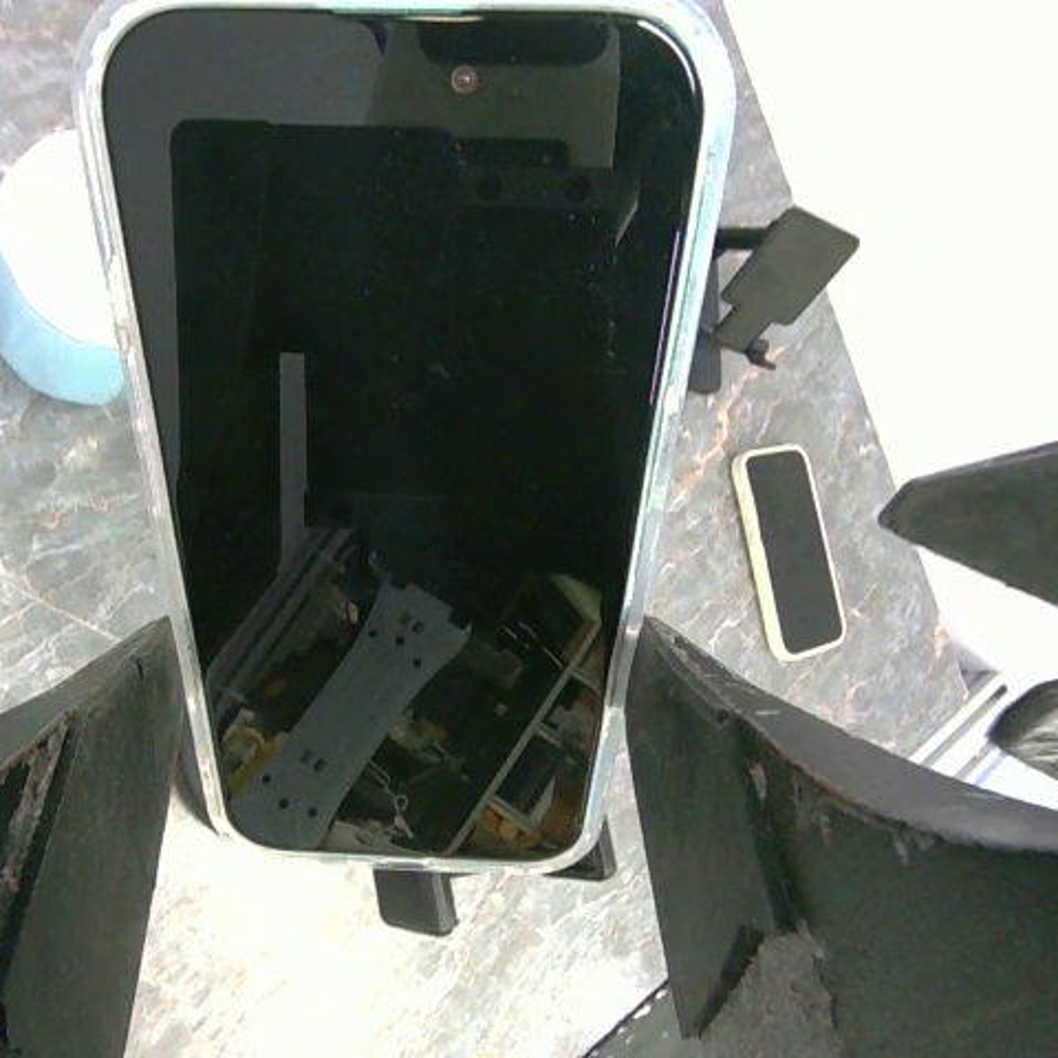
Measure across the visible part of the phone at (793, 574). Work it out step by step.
Actual size: about 15.4 cm
Edge pixels: (767, 448), (811, 655)
Size in pixels = sqrt((811 - 767)^2 + (655 - 448)^2) = 212 px
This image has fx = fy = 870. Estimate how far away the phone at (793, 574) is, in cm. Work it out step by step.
Distance from the camera = focal length * actual size / size in pixels = 870 * 15.4 / 212 = 63.2 cm
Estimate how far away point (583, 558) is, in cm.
12.9
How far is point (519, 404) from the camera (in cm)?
11.7
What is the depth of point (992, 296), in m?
0.65
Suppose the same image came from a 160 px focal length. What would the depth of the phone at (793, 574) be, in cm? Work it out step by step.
Distance from the camera = focal length * actual size / size in pixels = 160 * 15.4 / 212 = 11.6 cm
